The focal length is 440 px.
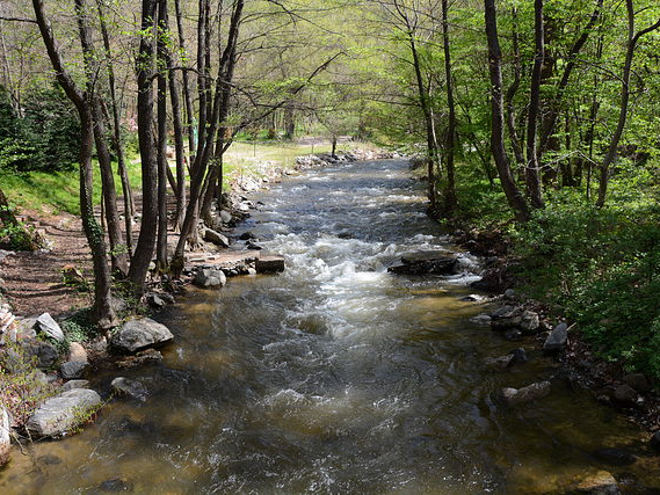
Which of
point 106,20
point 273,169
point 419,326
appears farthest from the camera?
point 273,169

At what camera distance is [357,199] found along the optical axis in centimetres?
2077

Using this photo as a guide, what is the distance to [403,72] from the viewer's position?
15653mm

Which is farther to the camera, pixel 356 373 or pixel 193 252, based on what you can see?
pixel 193 252

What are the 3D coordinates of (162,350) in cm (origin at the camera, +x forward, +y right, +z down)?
(741, -280, 173)

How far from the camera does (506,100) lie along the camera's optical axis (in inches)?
358

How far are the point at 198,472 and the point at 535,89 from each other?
8240 millimetres

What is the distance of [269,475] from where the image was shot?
185 inches

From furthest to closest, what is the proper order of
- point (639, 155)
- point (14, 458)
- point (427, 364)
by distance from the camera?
1. point (639, 155)
2. point (427, 364)
3. point (14, 458)

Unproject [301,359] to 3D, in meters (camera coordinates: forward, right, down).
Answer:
(7.13, -0.47, 1.83)

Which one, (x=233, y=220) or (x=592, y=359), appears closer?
(x=592, y=359)

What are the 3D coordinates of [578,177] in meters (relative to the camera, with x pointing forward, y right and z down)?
(12.23, 7.02, -1.97)

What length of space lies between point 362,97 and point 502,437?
444 inches

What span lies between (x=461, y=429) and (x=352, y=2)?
11394mm

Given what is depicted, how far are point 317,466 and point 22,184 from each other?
13.1 m

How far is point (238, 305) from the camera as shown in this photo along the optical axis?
9385mm

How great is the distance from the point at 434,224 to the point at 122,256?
1068 cm

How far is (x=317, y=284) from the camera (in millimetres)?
10508

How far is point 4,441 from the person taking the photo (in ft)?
16.0

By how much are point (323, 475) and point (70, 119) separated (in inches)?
546

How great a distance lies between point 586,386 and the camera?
5783 millimetres

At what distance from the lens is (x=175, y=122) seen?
10.8m

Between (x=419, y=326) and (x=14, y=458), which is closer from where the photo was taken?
(x=14, y=458)
